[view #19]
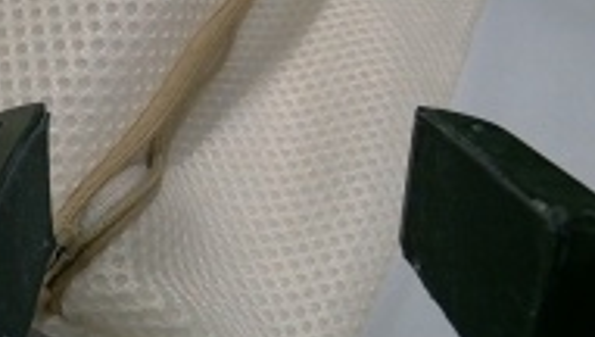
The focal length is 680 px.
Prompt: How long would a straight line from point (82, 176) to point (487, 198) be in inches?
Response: 2.8

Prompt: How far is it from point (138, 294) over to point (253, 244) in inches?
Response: 1.6

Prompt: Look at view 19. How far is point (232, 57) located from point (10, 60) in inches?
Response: 2.7

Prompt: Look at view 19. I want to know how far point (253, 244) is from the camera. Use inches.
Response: 6.4

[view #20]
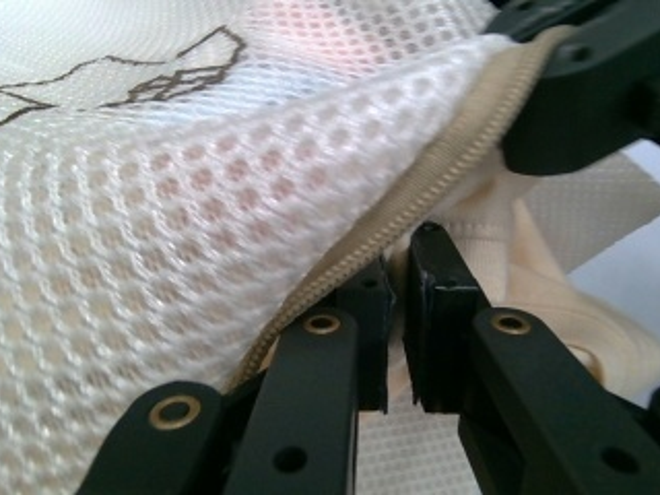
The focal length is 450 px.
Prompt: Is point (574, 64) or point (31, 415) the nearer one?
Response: point (574, 64)

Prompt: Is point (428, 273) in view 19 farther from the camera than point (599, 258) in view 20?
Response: No

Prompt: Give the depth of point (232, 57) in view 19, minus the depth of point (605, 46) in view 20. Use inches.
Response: 4.8

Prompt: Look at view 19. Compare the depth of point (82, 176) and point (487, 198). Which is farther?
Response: point (82, 176)

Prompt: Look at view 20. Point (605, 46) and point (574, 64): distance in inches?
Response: 0.2

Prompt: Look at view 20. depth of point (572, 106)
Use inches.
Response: 2.5

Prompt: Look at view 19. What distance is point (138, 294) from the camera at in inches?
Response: 5.0

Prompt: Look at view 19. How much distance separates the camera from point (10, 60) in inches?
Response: 4.9

